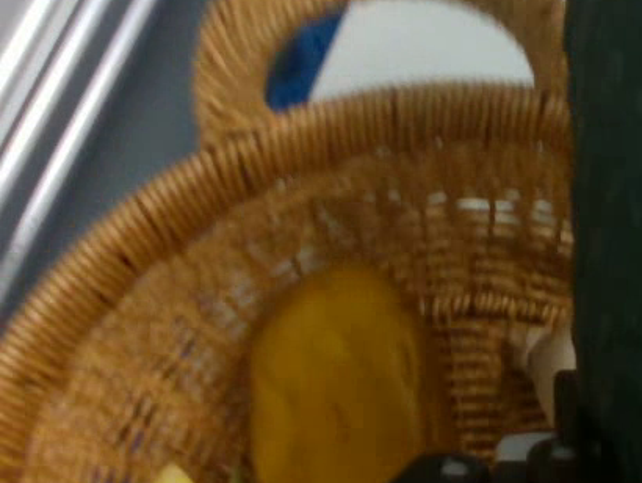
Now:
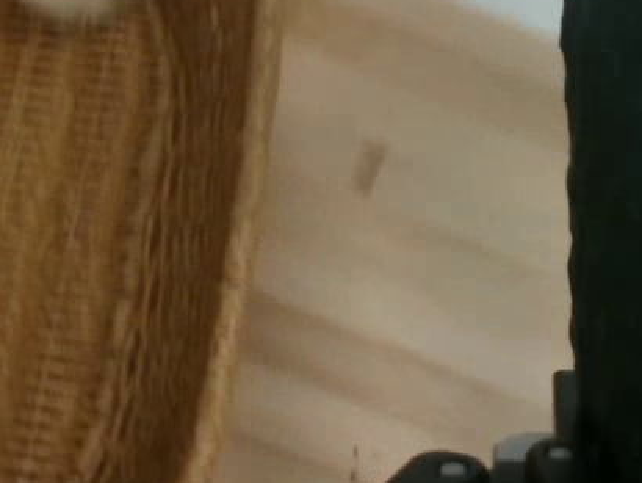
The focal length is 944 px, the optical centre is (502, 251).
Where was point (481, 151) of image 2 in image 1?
out of view
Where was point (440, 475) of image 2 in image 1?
on the gripper
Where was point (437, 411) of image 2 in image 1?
out of view
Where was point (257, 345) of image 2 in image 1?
out of view
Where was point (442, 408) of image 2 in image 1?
out of view
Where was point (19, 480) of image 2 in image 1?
out of view
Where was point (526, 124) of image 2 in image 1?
out of view
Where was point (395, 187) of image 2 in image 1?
out of view
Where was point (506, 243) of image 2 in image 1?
out of view
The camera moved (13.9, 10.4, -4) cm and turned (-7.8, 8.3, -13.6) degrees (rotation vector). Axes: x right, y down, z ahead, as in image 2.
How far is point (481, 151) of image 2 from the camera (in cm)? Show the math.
In image 1: out of view, so can't triangulate
Estimated depth: about 37.3 cm
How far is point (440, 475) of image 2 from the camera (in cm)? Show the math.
In image 1: it moves with the camera, so can't triangulate
Estimated depth: about 13.1 cm
